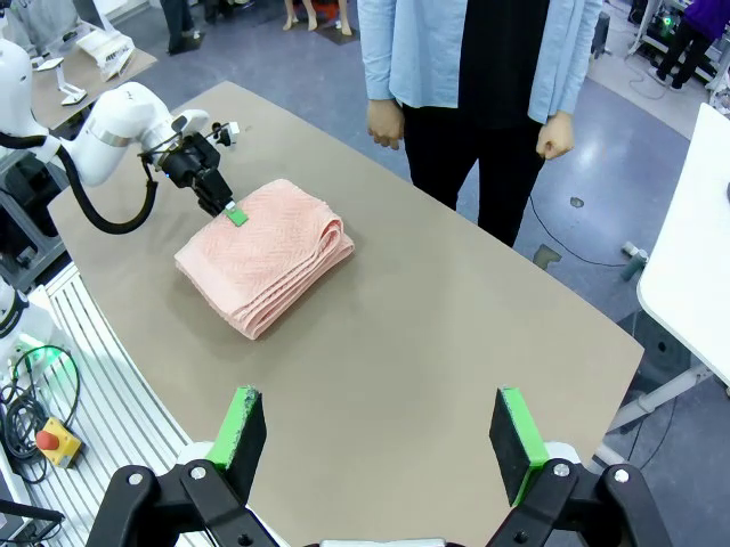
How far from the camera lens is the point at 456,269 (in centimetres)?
68.8

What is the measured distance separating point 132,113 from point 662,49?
406.5cm

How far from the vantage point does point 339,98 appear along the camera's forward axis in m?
2.370

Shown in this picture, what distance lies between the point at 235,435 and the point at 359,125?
230.8 cm

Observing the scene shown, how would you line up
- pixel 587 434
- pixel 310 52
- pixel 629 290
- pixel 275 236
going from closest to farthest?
1. pixel 587 434
2. pixel 275 236
3. pixel 629 290
4. pixel 310 52

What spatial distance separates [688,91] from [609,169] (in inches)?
75.13

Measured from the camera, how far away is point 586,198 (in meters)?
1.890

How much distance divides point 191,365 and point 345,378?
245 mm

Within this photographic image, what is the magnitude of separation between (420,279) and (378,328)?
0.371 ft

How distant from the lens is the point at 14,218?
1405mm

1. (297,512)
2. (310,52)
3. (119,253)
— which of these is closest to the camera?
(297,512)

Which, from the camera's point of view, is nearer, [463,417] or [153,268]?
[463,417]

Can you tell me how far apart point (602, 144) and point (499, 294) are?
2.075 meters

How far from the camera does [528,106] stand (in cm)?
75.5

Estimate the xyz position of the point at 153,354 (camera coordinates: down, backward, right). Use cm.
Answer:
(12.2, -60.9, -35.1)

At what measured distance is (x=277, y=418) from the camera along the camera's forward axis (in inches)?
22.02

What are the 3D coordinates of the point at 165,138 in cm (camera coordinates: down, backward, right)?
(-24.5, -62.6, -34.7)

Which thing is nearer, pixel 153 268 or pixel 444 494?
pixel 444 494

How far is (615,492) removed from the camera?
0.077 metres

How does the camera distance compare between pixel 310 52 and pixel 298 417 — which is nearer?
pixel 298 417

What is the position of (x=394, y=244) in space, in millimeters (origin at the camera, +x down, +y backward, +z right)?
(-63, -716, 47)

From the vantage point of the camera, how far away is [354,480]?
1.686ft

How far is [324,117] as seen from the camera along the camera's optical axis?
7.446 feet
